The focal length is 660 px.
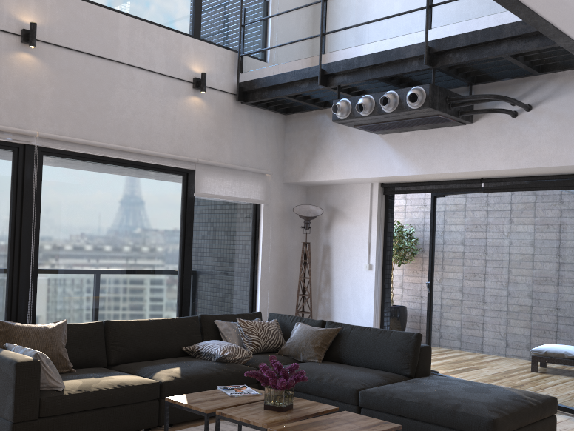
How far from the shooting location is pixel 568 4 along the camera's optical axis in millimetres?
3590

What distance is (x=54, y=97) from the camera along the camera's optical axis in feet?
17.3

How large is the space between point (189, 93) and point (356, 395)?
330 centimetres

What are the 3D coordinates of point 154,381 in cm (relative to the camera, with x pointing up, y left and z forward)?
(-116, 92, 450)

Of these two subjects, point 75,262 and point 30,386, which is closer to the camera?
point 30,386

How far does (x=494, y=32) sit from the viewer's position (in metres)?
4.90

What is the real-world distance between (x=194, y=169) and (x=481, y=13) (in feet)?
9.61

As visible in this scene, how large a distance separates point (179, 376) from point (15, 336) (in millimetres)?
1159

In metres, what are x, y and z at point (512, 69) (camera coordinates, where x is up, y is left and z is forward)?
(1.20, -1.86, 5.50)

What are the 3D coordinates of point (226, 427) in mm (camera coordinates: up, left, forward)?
(-1527, 434, 4659)

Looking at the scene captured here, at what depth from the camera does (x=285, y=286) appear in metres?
7.26

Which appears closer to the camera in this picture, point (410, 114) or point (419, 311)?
point (410, 114)

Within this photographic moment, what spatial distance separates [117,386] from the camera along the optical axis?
169 inches

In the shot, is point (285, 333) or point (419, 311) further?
point (419, 311)

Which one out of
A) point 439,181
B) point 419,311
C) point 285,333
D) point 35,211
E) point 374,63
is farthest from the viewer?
point 419,311

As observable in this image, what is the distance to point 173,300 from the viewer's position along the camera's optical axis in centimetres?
623

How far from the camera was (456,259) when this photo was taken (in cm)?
703

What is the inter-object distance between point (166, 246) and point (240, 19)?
2.44 meters

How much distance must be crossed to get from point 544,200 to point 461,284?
1.31 meters

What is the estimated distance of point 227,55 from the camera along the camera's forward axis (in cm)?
667

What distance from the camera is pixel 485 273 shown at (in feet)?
21.9

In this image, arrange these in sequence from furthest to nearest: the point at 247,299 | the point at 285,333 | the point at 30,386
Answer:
the point at 247,299 → the point at 285,333 → the point at 30,386

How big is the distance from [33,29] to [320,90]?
8.55 ft
